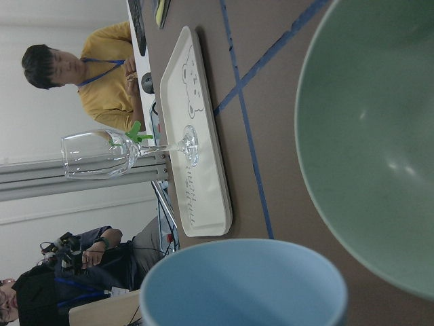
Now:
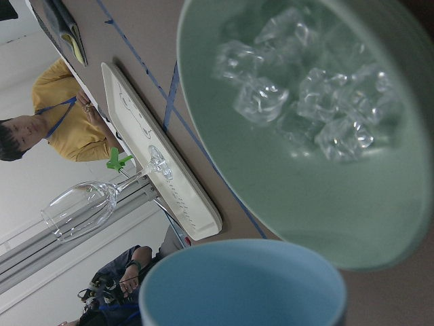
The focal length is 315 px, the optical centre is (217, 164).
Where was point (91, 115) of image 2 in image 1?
[130, 84]
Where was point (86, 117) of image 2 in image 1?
[124, 84]
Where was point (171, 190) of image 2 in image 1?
[187, 177]
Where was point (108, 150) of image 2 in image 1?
[129, 123]
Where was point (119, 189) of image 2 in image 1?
[142, 152]
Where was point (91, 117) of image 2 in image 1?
[129, 86]
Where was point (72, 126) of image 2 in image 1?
[107, 86]
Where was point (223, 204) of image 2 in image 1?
[243, 208]
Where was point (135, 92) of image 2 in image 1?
[203, 66]
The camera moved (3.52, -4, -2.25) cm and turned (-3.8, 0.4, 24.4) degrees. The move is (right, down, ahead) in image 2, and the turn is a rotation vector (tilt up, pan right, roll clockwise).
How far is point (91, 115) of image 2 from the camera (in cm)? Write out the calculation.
Same point in image 1: (130, 84)
Lens distortion: small
Without the rotation = (130, 84) rotated by (3.8, -0.4, -24.4) degrees = (96, 106)
Disparity in y = 106 - 115 = -9 px, too small to triangulate
Depth ≈ 163.2 cm
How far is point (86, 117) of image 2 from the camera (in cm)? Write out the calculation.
Same point in image 1: (124, 84)
Lens distortion: small
Without the rotation = (124, 84) rotated by (3.8, -0.4, -24.4) degrees = (91, 109)
Disparity in y = 109 - 117 = -8 px, too small to triangulate
Depth ≈ 171.0 cm
